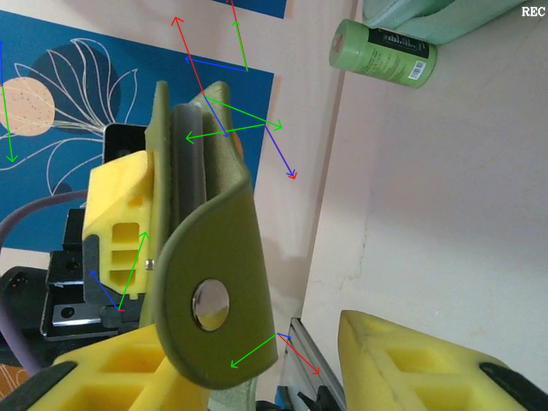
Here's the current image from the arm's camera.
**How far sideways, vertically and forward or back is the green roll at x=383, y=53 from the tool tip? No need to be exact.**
11 cm right, 6 cm up and 32 cm forward.

